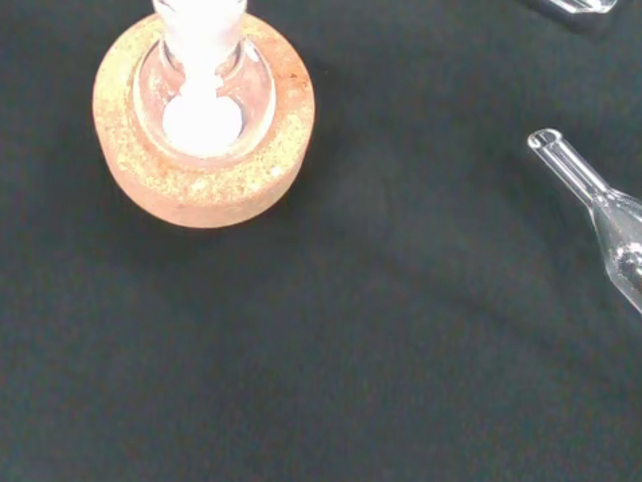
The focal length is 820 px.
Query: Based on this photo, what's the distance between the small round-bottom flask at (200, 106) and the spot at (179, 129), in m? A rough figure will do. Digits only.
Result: 0.01
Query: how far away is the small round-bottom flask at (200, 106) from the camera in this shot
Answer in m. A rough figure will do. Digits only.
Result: 0.28
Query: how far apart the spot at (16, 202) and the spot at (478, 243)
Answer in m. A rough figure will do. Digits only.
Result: 0.18
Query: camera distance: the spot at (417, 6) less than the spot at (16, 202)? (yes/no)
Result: no
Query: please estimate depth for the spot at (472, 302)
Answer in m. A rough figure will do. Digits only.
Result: 0.32
